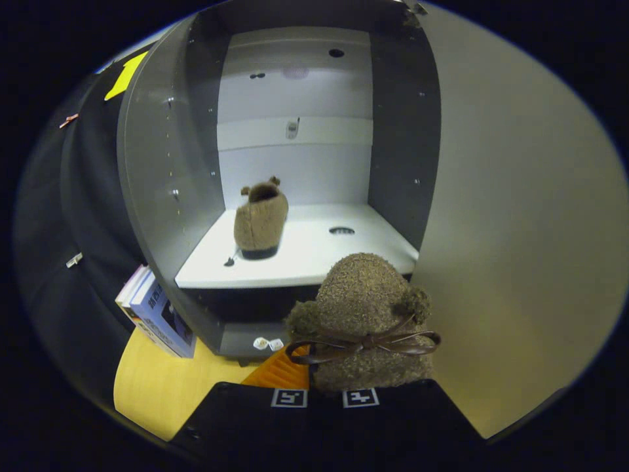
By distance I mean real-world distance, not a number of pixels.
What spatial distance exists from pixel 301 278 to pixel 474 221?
201 millimetres

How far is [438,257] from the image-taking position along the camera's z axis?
0.221 metres

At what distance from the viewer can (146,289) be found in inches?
11.63

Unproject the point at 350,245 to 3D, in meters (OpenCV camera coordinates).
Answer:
(0.054, 0.016, 0.314)

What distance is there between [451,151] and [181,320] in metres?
0.605

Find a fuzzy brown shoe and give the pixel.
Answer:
[362, 320]

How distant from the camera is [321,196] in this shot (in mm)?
507

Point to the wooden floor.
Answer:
(158,387)

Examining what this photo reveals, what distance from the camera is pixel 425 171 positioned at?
0.247 meters

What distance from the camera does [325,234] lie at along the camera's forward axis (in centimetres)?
35.2

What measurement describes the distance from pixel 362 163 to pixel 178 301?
1.558 feet

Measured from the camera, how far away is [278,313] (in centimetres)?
40.3

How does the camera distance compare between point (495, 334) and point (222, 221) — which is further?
point (222, 221)

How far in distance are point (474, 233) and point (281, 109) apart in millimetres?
436

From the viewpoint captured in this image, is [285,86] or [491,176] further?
[285,86]

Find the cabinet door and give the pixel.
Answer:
[525,216]

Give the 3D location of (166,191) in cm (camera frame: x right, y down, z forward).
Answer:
(-19.3, -6.7, 22.5)

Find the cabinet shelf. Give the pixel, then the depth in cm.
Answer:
(310, 252), 29.9 cm

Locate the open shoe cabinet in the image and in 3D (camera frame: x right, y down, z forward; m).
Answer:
(166,170), at (-0.194, -0.099, 0.218)

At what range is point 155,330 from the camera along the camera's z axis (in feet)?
0.972

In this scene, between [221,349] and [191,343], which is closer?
[221,349]

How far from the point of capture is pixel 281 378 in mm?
80
